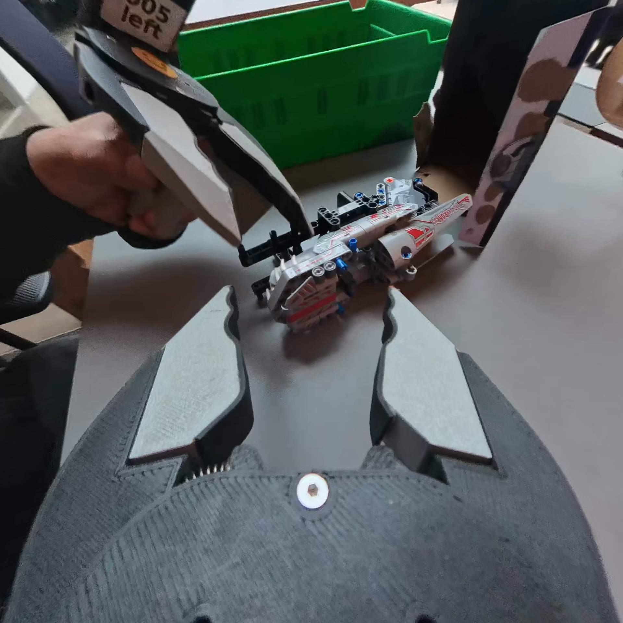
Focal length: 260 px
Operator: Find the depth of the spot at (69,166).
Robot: 162 millimeters
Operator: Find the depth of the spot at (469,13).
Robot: 195 millimeters
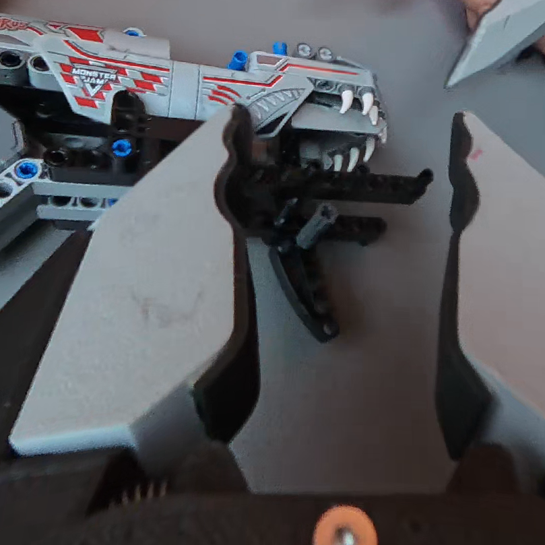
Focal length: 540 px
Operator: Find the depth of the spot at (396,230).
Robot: 235 millimeters
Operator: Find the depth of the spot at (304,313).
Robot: 197 millimeters
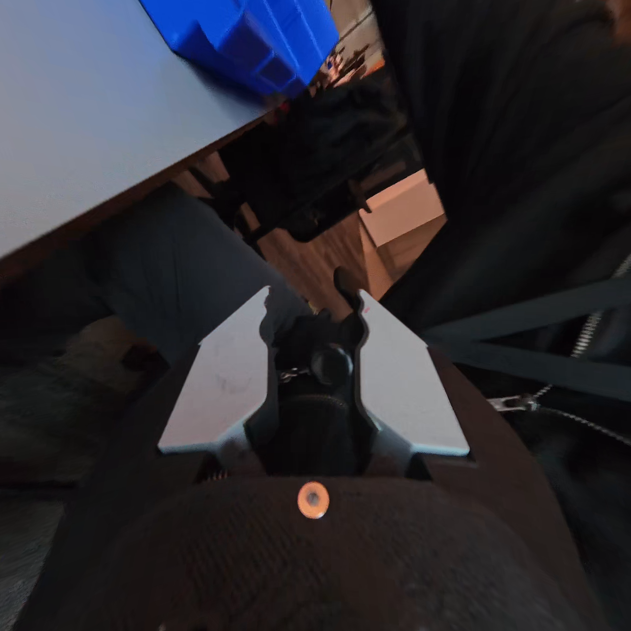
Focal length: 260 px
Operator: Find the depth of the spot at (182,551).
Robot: 43 millimeters
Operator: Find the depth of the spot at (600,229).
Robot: 179 millimeters
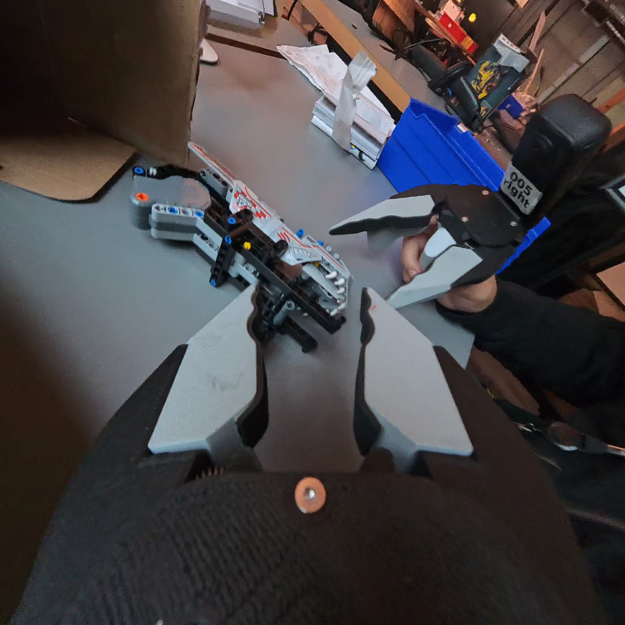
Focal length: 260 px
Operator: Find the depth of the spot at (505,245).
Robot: 228 millimeters
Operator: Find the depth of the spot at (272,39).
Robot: 520 millimeters
